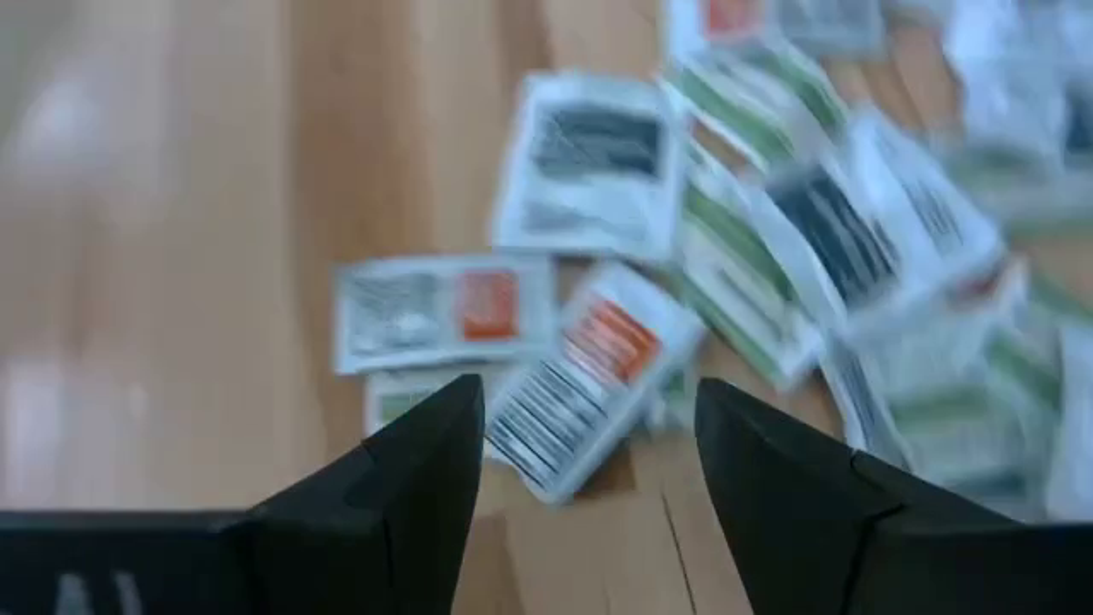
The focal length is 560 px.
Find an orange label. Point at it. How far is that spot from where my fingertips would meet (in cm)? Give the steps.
Where the fingertips would meet: at (601, 408), depth ≈ 11.0 cm
Orange label: at (612, 347), depth ≈ 14.4 cm
Forward = object depth − fingertip depth = 14.4 − 11.0 = 3.4 cm
Right of the fingertips ≈ 0.6 cm
Down from the fingertips ≈ -1.0 cm
Total distance = √(forward² + right² + down²) = √(3.4² + 0.6² + (-1.0)²) = 3.6 cm
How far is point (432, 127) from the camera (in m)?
0.17
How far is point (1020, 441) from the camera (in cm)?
12.5
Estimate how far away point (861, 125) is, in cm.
15.2
